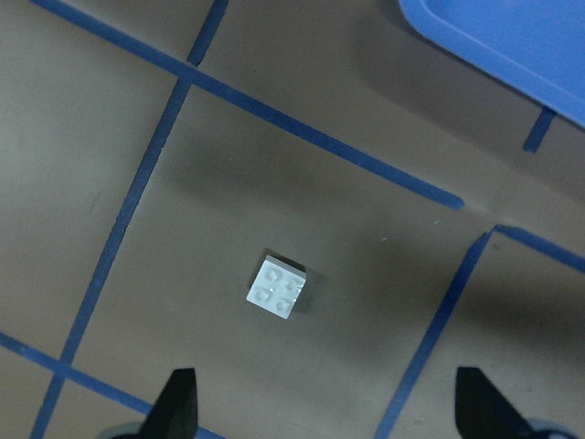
[INFO] end effector centering move for the block: 0.024 m left / 0.000 m up.
[INFO] jaw tips to the block forward along the tool axis: 0.132 m.
